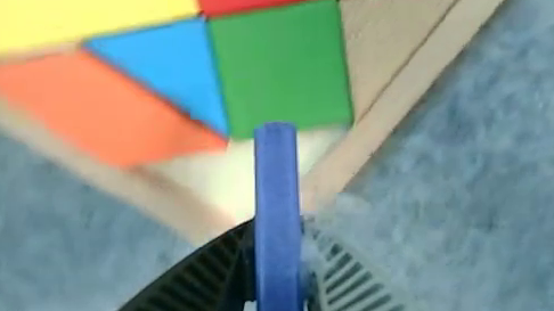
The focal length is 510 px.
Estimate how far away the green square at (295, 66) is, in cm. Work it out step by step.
Real span ≈ 3.4 cm
Edges: (220, 77), (344, 60)
Apparent span = √((344 − 220)² + (77 − 60)²) = 125 px
Depth = focal length × real span / apparent span = 510 × 3.4 / 125 = 13.9 cm
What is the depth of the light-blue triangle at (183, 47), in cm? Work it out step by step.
Real span ≈ 2.5 cm
Edges: (154, 92), (202, 19)
Apparent span = √((202 − 154)² + (92 − 19)²) = 87 px
Depth = focal length × real span / apparent span = 510 × 2.5 / 87 = 14.7 cm
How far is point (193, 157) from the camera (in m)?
0.162
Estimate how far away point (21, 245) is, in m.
0.182
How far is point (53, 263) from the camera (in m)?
0.185
